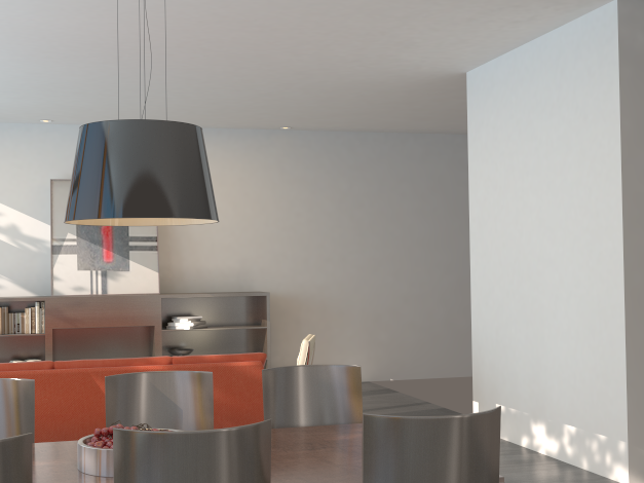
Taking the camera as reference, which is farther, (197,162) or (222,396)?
(222,396)

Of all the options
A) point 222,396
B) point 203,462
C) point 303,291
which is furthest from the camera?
point 303,291

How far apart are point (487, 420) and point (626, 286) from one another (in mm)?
3413

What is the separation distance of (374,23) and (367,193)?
204 inches

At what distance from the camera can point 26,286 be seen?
33.9 ft

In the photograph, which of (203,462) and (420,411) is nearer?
(203,462)

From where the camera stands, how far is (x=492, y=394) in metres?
7.70

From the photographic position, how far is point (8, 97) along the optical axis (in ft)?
28.9

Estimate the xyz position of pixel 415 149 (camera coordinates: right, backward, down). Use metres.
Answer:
(1.20, -11.75, -1.18)

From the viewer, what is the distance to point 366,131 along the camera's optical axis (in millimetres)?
11473

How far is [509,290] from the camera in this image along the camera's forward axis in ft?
24.3

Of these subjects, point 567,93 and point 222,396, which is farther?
point 567,93

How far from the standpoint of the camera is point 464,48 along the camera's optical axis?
7.26 metres

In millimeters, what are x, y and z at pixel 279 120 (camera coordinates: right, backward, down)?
(-489, -10553, -1398)

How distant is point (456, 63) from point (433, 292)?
179 inches

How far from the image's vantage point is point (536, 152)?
22.9ft

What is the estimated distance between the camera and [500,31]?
6750 mm

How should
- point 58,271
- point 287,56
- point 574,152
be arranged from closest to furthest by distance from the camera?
point 574,152 → point 287,56 → point 58,271

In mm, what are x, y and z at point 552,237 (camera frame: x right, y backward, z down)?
(1696, -6779, -26)

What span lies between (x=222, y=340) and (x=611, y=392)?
5.66 m

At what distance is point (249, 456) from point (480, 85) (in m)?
5.81

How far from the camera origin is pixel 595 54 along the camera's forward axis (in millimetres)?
6236

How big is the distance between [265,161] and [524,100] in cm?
462
